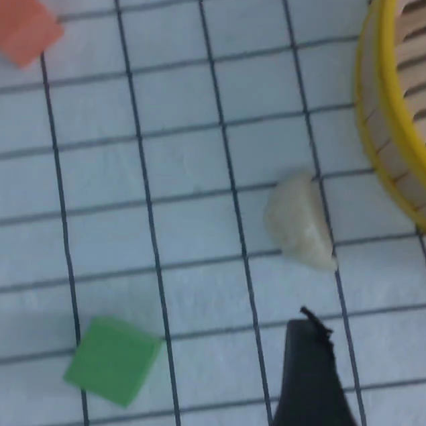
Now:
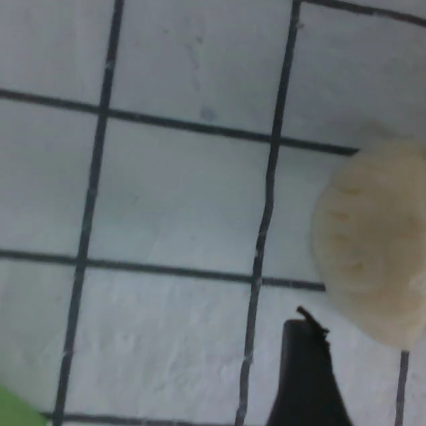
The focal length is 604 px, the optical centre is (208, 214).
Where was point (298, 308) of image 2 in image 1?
[270, 264]
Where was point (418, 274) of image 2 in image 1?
[314, 227]
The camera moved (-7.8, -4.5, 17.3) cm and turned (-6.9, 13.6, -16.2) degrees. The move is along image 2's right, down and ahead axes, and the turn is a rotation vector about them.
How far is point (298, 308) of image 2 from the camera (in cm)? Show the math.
Same point in image 1: (270, 264)
Lens distortion: small
Without the rotation = (270, 264) rotated by (6.9, -13.6, 16.2) degrees = (121, 187)
Disparity in x = 121 - 298 = -177 px
Pixels from centre = 121 - 208 = -87 px
Depth = (focal length * move right - pixels from centre * move ahead) / disparity = (604 * (-7.8) - (-87) * 17.3) / (-177) = (-4711.2 - (-1505.1)) / (-177) = -3206.1 / (-177) = 18.1 cm
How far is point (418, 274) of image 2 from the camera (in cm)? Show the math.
Same point in image 1: (314, 227)
Lens distortion: small
Without the rotation = (314, 227) rotated by (6.9, -13.6, 16.2) degrees = (174, 164)
Disparity in x = 174 - 418 = -244 px
Pixels from centre = 174 - 208 = -34 px
Depth = (focal length * move right - pixels from centre * move ahead) / disparity = (604 * (-7.8) - (-34) * 17.3) / (-244) = (-4711.2 - (-588.2)) / (-244) = -4123 / (-244) = 16.9 cm
